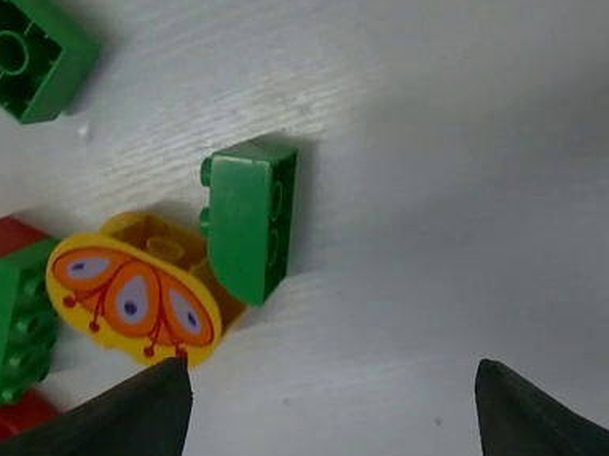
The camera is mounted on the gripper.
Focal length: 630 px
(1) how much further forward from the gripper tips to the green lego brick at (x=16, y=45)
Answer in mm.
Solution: Around 108mm forward.
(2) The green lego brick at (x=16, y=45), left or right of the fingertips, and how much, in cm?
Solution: 10.4cm left, more or less.
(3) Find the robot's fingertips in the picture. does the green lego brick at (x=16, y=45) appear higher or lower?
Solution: In the picture, the green lego brick at (x=16, y=45) appears higher than the robot's fingertips.
